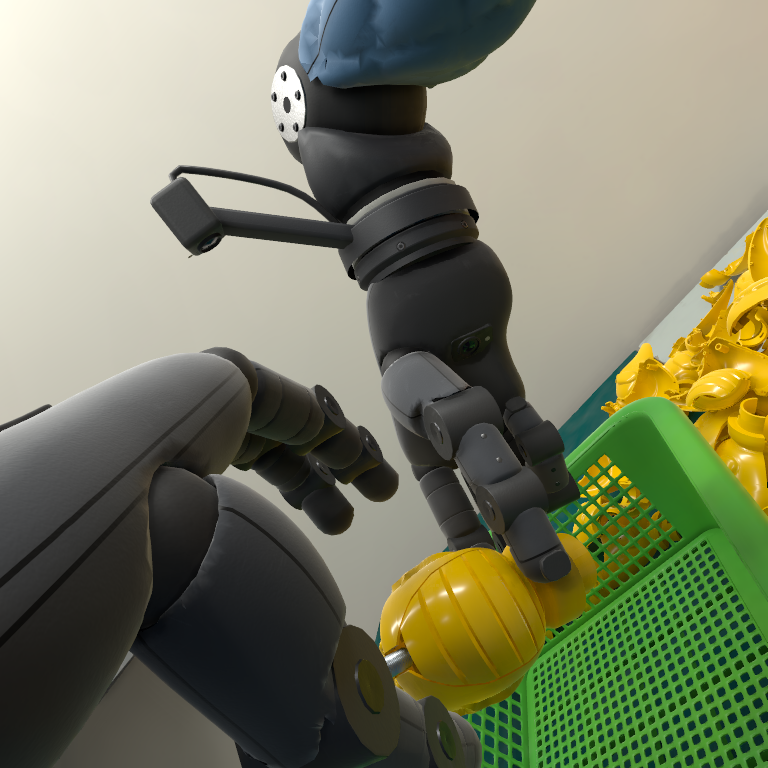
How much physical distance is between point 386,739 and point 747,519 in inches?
8.38

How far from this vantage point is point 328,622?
9.1 cm

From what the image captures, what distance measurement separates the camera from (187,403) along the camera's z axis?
10.0 centimetres

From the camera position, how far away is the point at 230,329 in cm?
87.2

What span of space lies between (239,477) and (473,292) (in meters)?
0.79

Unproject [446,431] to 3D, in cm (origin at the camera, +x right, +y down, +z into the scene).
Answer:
(2.3, 1.7, 19.7)

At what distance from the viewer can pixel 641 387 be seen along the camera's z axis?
539 millimetres

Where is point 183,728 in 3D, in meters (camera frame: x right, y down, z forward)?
(-0.409, 0.703, 1.108)

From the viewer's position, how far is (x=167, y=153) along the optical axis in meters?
0.82

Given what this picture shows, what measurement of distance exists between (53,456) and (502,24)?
7.63 inches

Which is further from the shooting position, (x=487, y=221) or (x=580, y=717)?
(x=487, y=221)

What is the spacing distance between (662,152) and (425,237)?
0.66 m

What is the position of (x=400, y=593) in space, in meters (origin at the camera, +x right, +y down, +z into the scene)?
(0.006, 0.073, 0.190)

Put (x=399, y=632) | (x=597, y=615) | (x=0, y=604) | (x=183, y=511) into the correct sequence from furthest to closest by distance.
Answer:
(x=597, y=615)
(x=399, y=632)
(x=183, y=511)
(x=0, y=604)

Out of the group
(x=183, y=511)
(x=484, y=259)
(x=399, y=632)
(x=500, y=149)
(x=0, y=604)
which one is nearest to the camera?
(x=0, y=604)

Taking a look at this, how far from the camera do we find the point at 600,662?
0.40 metres

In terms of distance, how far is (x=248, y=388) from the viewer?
126mm

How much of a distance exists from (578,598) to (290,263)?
723mm

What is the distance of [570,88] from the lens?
2.344 feet

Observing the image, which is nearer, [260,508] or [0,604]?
[0,604]

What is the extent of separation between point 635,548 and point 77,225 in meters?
0.90

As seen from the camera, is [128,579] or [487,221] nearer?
[128,579]

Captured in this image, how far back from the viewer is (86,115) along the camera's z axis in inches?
32.29
